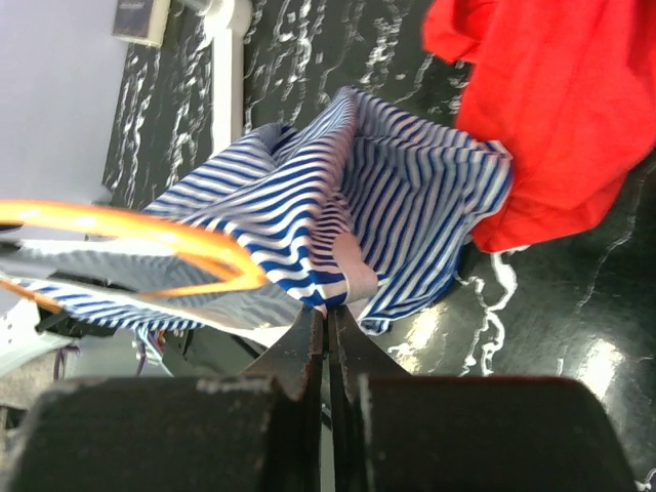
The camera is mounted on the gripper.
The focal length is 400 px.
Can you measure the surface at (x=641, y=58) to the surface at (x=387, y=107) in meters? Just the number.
0.157
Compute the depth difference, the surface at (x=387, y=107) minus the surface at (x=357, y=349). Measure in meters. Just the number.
0.220
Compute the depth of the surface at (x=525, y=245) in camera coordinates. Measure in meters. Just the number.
0.277
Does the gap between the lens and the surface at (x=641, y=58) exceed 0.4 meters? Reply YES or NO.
NO
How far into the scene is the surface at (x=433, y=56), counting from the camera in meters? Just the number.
0.325
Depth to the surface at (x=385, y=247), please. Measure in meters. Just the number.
0.300
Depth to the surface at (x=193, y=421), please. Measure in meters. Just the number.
0.032
